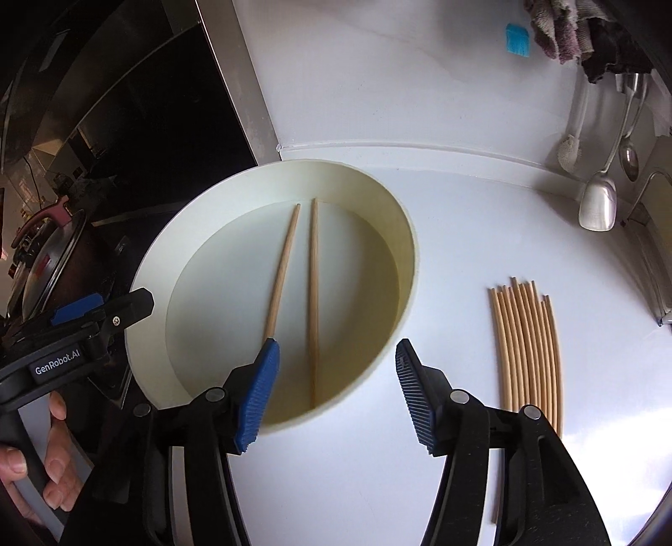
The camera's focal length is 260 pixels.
- the point at (538, 204) distance from lens (cm): 29.1
- lens-to-point at (263, 358) distance (cm): 9.8
- viewer distance to the point at (490, 341) (cm): 21.1
- the point at (335, 248) behind the point at (298, 445) (depth) (cm): 7.3
- depth at the point at (528, 233) (cm): 26.6
